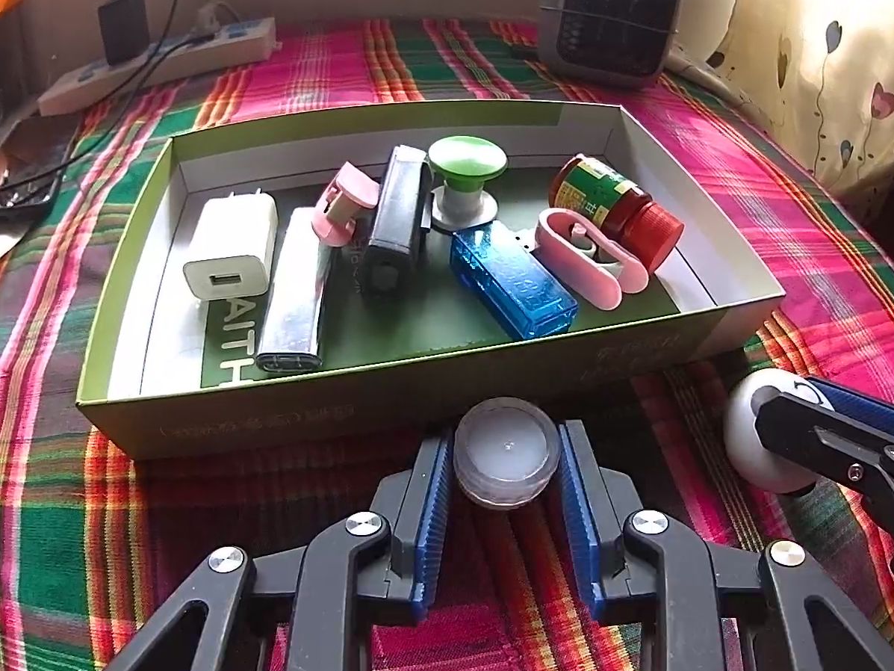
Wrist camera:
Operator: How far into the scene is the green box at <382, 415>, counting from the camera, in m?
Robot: Around 0.126 meters.
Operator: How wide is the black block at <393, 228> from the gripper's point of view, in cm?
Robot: Around 1.6 centimeters.
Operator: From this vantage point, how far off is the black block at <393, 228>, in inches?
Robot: Around 6.1 inches.
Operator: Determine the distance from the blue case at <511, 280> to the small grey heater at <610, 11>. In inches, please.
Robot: Around 11.5 inches.
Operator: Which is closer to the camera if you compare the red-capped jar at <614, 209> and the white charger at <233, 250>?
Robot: The white charger.
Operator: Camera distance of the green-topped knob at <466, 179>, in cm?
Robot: Around 17.5 centimeters.
